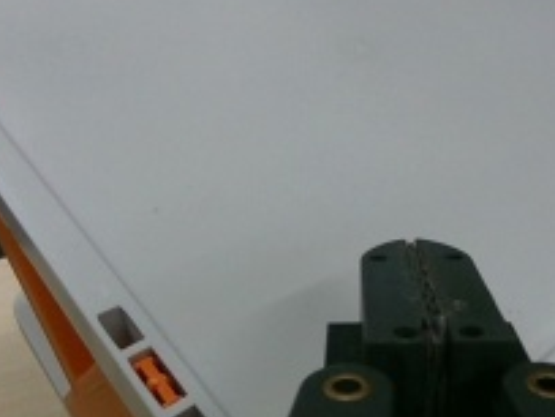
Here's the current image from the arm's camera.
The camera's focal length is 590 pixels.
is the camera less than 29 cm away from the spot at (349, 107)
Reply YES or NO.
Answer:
YES.
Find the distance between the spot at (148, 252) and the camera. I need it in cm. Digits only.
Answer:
12.4
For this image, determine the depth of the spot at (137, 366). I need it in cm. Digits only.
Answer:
10.2
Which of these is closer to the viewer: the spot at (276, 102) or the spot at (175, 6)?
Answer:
spot at (276, 102)
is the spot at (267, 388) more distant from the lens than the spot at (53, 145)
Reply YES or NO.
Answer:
NO.
